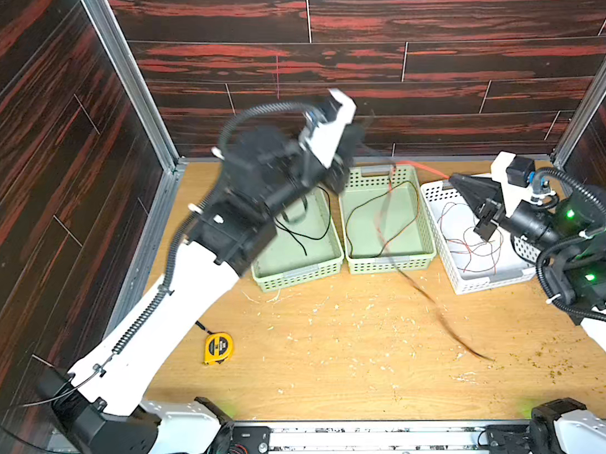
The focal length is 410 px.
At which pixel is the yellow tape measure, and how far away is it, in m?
(218, 346), 0.859 m
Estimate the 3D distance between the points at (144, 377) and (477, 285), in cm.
70.9
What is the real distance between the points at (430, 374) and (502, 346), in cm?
17.2
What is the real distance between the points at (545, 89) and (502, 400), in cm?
77.3
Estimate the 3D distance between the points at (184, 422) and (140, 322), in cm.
23.7
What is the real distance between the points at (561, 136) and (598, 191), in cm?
76.4
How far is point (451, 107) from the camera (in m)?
1.084
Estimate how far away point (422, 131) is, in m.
1.186
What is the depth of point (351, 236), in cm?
104.6
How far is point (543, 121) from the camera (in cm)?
116.0
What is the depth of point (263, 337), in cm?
89.2
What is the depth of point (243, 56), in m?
0.968
